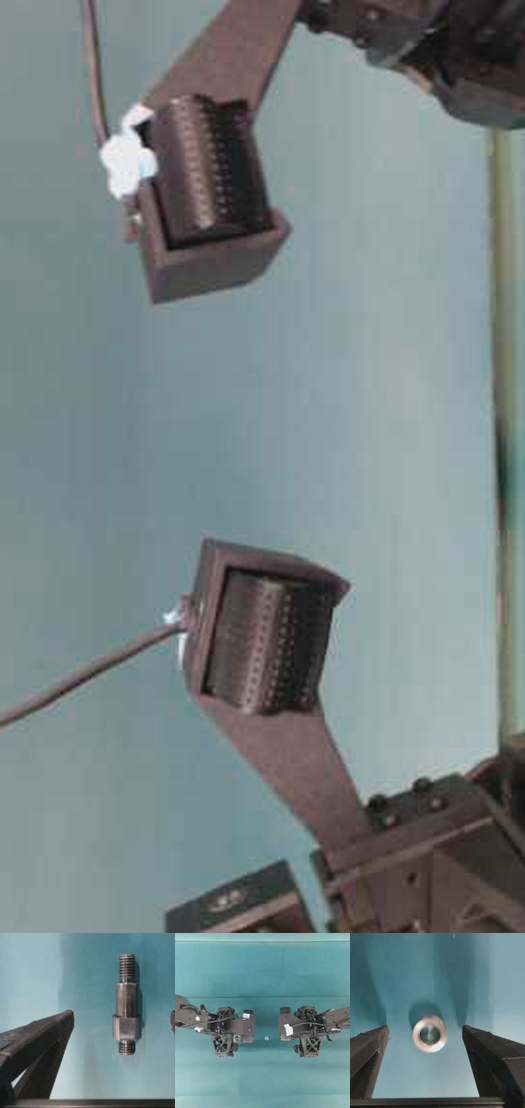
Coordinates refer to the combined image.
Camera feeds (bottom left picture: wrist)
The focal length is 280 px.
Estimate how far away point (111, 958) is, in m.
0.19
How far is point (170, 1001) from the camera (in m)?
0.20
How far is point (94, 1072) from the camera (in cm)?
20.6
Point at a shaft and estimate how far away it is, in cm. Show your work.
Location: (127, 1003)
Edges: (126, 1054), (129, 954)
Size in pixels = √((129 - 126)² + (1054 - 954)²) = 100 px
Actual size ≈ 6.7 cm
Depth = focal length × actual size / size in pixels = 280 × 6.7 / 100 = 18.8 cm
